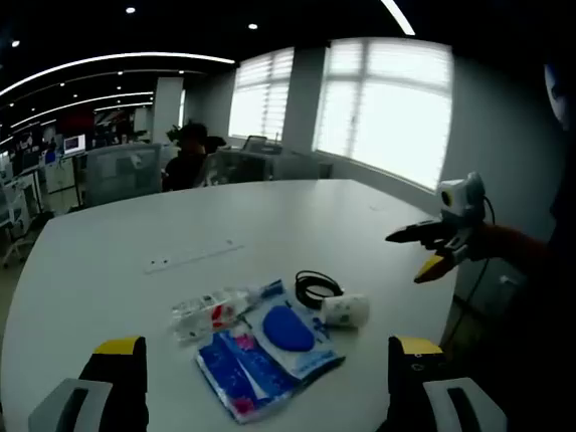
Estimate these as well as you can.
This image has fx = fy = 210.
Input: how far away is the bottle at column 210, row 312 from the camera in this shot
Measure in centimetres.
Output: From where the picture was taken, the bottle at column 210, row 312 is about 31.3 centimetres away.
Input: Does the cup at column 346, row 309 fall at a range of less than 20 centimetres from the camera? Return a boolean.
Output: False
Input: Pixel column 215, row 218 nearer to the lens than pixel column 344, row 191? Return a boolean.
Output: True
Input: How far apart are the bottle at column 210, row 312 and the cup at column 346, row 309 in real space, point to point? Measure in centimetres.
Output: The distance of the bottle at column 210, row 312 from the cup at column 346, row 309 is about 24.2 centimetres.
